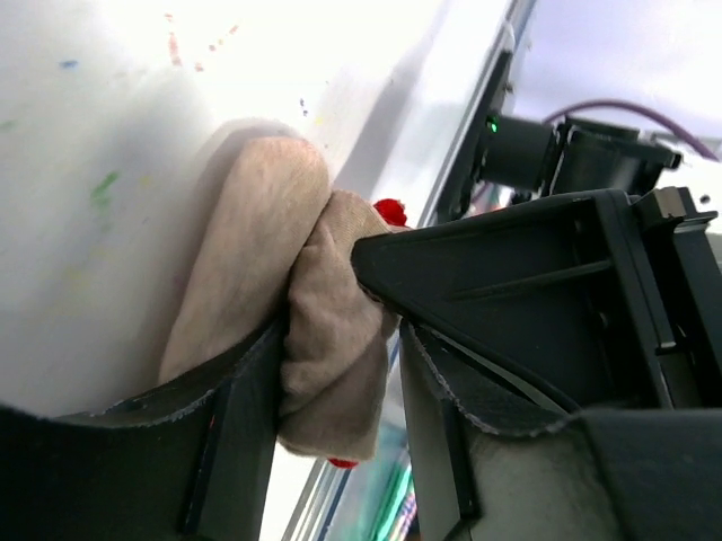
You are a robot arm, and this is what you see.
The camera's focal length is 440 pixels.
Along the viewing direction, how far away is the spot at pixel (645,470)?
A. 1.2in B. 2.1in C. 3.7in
A

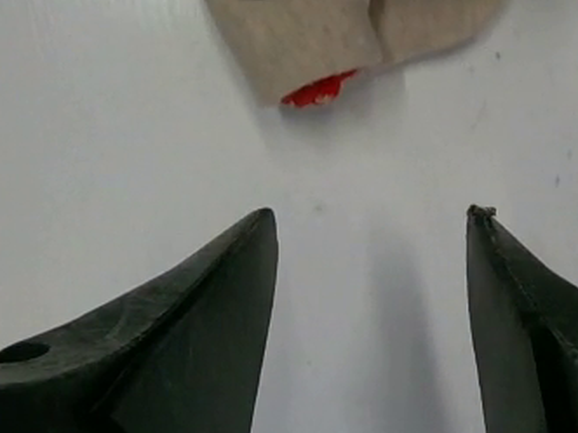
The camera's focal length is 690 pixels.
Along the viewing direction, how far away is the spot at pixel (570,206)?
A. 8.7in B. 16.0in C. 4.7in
A

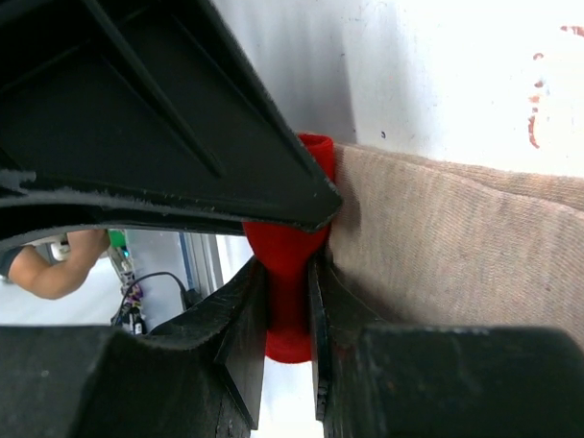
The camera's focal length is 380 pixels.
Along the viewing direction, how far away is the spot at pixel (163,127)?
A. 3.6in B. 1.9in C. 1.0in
A

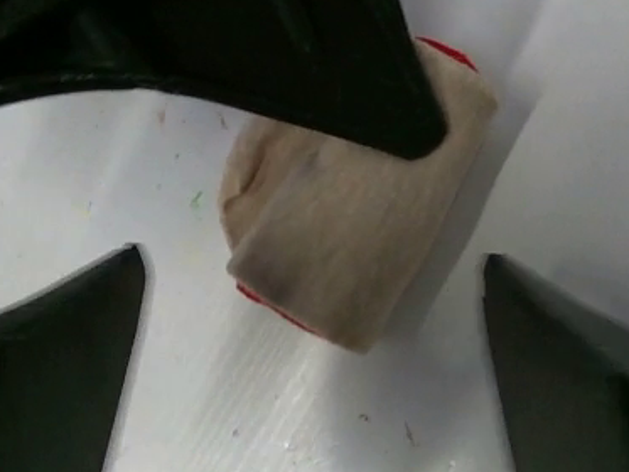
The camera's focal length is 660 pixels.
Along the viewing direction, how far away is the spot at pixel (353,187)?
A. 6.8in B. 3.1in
A

